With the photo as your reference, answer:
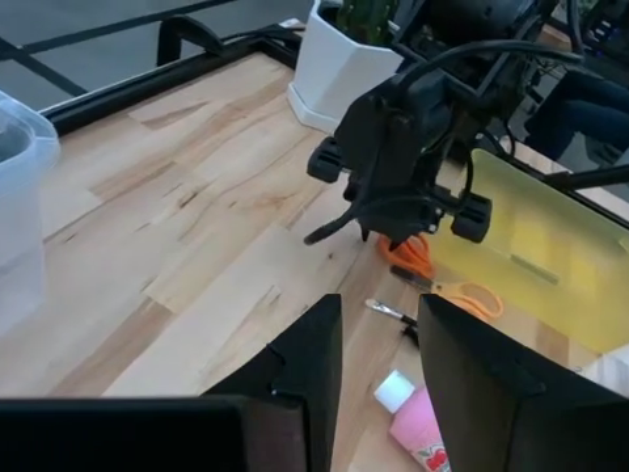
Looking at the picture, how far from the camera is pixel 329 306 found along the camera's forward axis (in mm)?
97

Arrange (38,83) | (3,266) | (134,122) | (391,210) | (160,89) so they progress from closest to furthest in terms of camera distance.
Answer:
(3,266) → (391,210) → (134,122) → (160,89) → (38,83)

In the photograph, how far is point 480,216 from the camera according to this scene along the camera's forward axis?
0.38 meters

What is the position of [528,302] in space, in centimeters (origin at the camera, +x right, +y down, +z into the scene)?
(24.8, 7.7, 47.1)

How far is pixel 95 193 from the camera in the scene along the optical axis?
422mm

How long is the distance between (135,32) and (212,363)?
101.34 inches

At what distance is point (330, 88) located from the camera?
56.0 cm

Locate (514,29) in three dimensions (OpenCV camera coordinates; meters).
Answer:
(0.140, -0.145, 0.287)

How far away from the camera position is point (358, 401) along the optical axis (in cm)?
34.6

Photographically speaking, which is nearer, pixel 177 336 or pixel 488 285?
pixel 177 336

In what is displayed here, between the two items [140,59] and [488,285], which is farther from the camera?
[140,59]

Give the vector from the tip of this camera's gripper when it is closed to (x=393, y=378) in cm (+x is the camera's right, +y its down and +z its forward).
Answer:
(4.5, 9.3, 22.4)

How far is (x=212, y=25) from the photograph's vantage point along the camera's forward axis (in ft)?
9.03

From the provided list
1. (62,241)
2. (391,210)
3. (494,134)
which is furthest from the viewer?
(494,134)

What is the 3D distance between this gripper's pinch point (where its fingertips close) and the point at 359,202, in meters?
0.24

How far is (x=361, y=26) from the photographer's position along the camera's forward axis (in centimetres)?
53.7

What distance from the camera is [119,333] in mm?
334

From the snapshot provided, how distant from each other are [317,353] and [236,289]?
0.33 meters

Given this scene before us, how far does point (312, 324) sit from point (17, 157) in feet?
0.70

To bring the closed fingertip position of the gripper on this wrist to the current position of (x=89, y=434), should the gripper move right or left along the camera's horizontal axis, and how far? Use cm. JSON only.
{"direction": "left", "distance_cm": 3.7}

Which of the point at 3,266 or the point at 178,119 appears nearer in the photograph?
the point at 3,266

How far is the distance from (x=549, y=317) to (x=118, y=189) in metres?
0.48

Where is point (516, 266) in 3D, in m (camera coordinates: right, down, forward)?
(0.227, 0.035, 0.459)

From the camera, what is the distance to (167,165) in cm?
47.5

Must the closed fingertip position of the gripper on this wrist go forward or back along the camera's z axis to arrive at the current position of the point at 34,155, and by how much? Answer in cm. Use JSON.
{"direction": "forward", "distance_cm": 12.4}

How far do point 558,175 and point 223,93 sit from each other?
0.52m

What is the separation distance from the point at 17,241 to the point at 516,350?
299 millimetres
